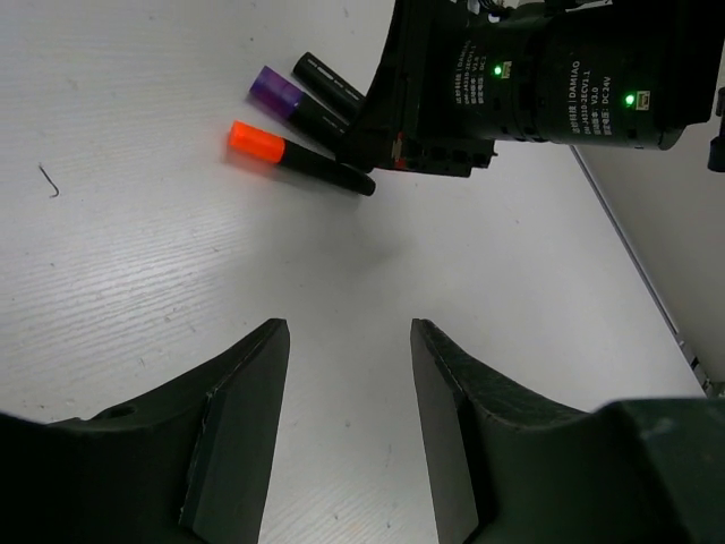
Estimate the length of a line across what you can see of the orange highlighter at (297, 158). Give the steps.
True span ≈ 10.7 cm
Edges: (230, 132), (374, 188)
Span in pixels = sqrt((374 - 230)^2 + (188 - 132)^2) = 155 px
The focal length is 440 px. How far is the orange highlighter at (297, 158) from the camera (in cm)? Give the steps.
Distance from the camera = focal length * true span / span in pixels = 440 * 10.7 / 155 = 30.4 cm
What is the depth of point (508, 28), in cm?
19.7
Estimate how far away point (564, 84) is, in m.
0.18
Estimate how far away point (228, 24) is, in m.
0.32
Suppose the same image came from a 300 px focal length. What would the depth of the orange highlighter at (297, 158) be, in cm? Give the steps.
Distance from the camera = focal length * true span / span in pixels = 300 * 10.7 / 155 = 20.7 cm
